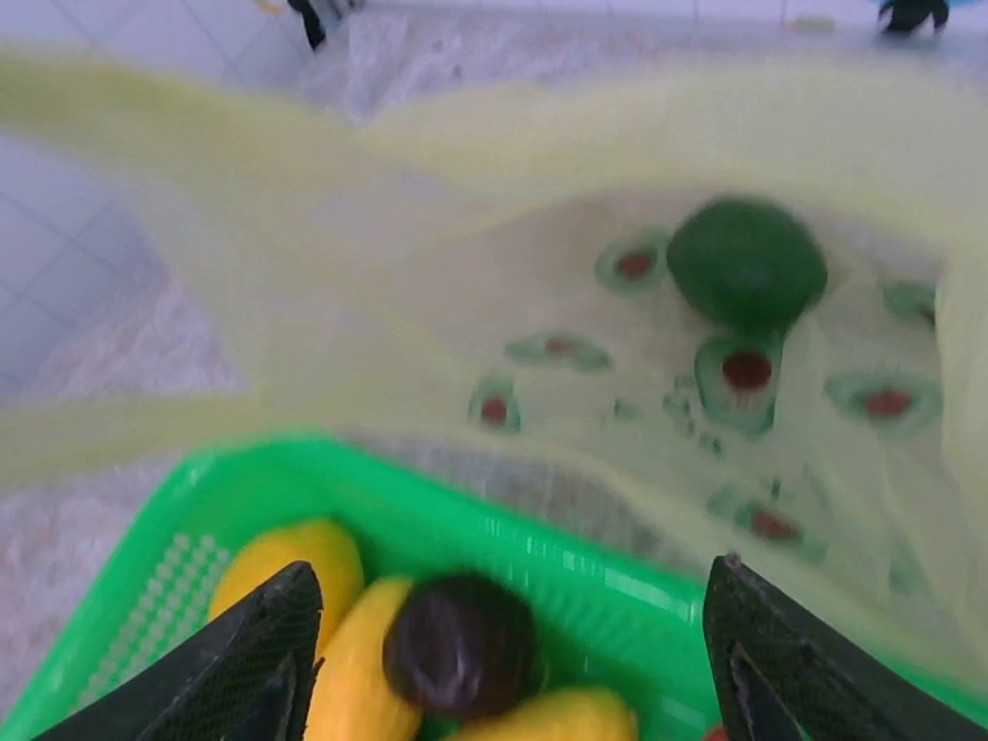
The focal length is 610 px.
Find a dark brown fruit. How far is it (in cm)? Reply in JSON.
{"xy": [460, 646], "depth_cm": 22.7}
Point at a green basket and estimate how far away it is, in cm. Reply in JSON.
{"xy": [463, 510], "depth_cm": 22.7}
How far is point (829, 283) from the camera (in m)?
0.313
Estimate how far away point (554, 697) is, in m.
0.243
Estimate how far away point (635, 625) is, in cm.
20.7
